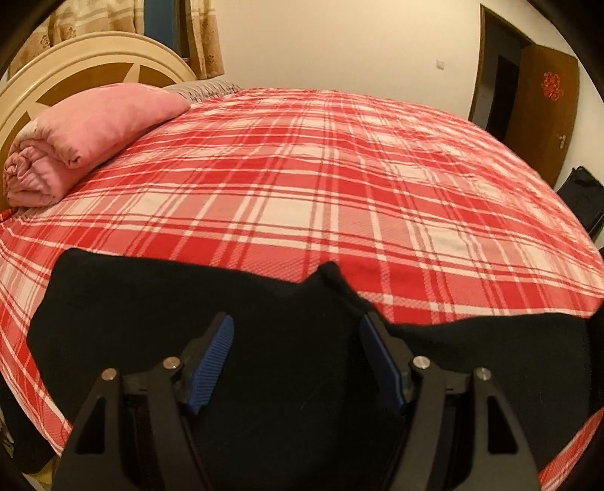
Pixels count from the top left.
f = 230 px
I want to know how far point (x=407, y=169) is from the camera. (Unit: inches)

12.6 in

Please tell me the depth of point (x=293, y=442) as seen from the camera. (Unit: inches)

3.3 in

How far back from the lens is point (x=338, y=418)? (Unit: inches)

3.6 in

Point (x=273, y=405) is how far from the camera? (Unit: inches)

3.8 in

